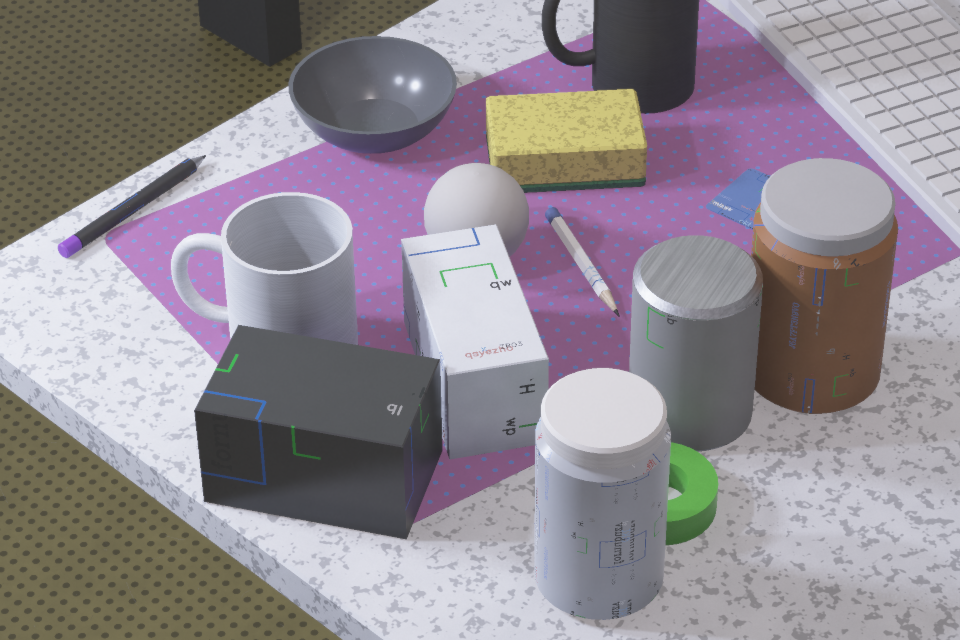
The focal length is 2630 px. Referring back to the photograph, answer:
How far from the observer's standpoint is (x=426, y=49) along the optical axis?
1791 millimetres

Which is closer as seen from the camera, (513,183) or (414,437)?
(414,437)

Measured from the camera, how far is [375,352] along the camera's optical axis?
150.0 cm

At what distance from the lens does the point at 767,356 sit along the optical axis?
1547 millimetres

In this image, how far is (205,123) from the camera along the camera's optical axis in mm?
3320

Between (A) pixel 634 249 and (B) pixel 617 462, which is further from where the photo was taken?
(A) pixel 634 249

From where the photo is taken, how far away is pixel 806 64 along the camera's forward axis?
1.816 meters

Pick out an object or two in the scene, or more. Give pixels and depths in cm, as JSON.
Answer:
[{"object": "pen", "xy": [129, 206], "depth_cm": 170.9}, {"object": "sponge", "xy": [568, 140], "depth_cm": 171.7}]

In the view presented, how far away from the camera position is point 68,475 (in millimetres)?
2835

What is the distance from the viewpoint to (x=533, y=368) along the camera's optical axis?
150.6 cm

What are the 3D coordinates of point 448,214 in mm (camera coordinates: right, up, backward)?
(-20, 65, -1630)

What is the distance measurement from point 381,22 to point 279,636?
43.34 inches

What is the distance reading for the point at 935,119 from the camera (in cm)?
176.1

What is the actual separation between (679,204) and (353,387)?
0.335 metres

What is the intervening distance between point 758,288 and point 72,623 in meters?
1.354

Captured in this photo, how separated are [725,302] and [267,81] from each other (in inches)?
77.96

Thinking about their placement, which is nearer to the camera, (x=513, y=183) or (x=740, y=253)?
(x=740, y=253)

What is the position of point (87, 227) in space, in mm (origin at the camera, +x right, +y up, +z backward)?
(-253, 60, -1690)
